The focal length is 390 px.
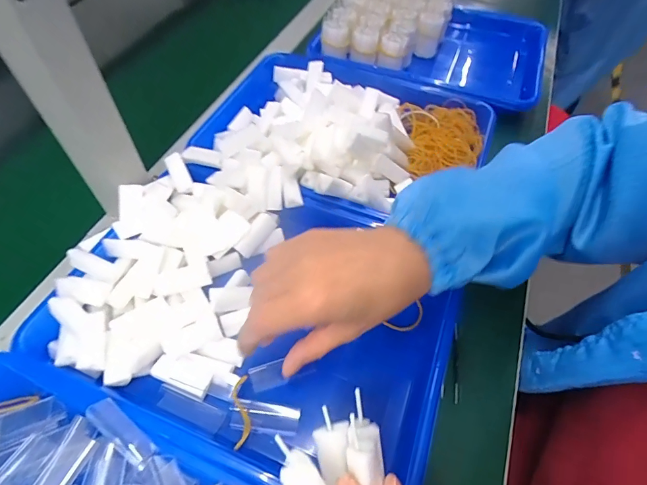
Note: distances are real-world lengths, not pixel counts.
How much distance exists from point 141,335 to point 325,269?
0.587 ft

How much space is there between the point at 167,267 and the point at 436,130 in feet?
1.141

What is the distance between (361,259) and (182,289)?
17.9 centimetres

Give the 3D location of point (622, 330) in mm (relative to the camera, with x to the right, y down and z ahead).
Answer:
(170, 50, 223)

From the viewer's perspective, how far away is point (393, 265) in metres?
0.259

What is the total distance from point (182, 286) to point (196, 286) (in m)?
0.012

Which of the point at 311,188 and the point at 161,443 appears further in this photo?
the point at 311,188

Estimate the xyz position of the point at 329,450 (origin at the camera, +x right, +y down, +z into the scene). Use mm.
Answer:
(4, 121, 228)

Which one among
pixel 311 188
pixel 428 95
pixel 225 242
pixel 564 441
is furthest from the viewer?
pixel 428 95

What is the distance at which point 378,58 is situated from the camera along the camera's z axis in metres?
0.558

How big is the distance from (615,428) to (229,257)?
31.4 cm

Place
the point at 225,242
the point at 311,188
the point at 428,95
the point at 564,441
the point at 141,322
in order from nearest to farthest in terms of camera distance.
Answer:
the point at 564,441 → the point at 141,322 → the point at 225,242 → the point at 311,188 → the point at 428,95

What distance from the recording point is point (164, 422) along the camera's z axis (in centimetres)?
28.4

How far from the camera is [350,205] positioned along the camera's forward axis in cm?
41.0

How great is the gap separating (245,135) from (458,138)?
9.87 inches

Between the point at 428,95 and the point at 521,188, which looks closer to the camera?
the point at 521,188

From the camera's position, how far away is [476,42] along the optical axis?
676 mm

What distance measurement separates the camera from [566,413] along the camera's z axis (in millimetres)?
276

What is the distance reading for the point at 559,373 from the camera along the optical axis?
10.91 inches

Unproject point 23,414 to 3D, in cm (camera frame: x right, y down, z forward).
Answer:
(-22.0, 12.6, 28.8)

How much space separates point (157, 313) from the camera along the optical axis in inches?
13.25

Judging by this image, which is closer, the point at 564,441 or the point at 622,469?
the point at 622,469

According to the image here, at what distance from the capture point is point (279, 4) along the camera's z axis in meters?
1.263
